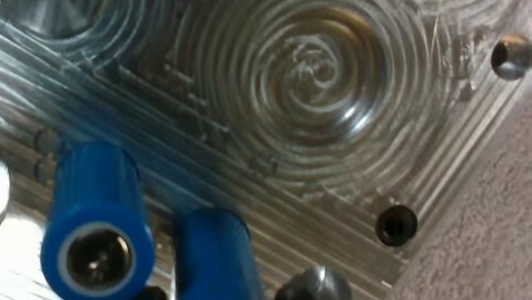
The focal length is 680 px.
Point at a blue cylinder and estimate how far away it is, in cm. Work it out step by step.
Position in the image: (98, 242)
Opposite edges: (47, 224), (146, 224)
Apparent size = 146 − 47 = 99 px
Real size ≈ 1.6 cm
Depth = focal length × real size / apparent size = 680 × 1.6 / 99 = 11.0 cm
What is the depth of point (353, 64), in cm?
15.4
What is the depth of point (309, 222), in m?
0.160
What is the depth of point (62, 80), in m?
0.144
